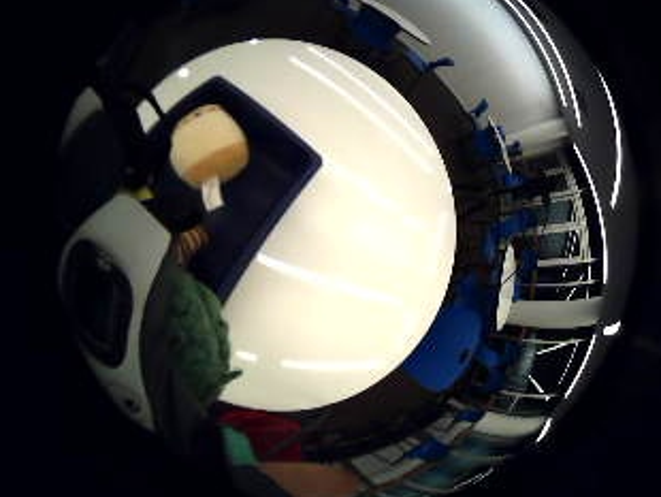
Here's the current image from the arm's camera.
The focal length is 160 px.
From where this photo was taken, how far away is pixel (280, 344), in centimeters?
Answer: 28.2 centimeters
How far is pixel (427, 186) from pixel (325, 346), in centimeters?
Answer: 58.6 centimeters
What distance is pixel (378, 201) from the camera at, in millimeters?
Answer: 392 millimeters
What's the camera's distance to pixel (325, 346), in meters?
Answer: 0.327 meters
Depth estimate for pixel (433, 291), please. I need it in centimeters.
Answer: 50.7 centimeters
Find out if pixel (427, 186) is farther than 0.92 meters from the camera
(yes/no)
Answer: No
